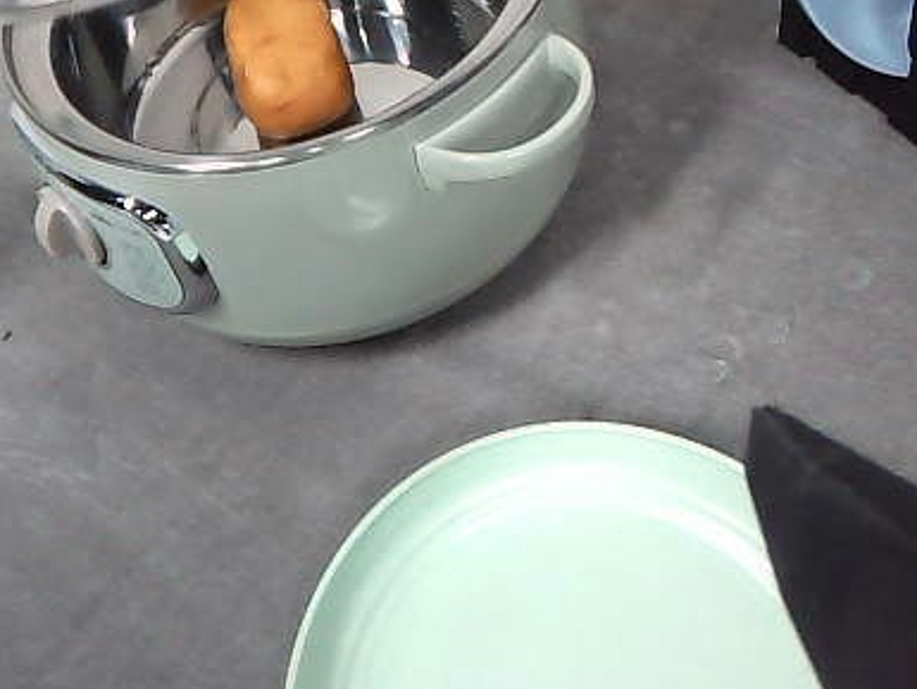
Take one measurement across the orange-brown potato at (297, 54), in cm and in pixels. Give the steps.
Physical size ~ 4.8 cm
Endpoints: (235, 77), (338, 40)
Apparent size = sqrt((338 - 235)**2 + (77 - 40)**2) = 109 px
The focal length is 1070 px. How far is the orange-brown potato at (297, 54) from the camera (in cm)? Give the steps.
Depth = focal length * physical size / apparent size = 1070 * 4.8 / 109 = 47.1 cm
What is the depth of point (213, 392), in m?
0.476
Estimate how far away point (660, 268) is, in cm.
46.7
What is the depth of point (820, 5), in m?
0.455
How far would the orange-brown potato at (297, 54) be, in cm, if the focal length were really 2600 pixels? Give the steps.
Depth = focal length * physical size / apparent size = 2600 * 4.8 / 109 = 114.5 cm
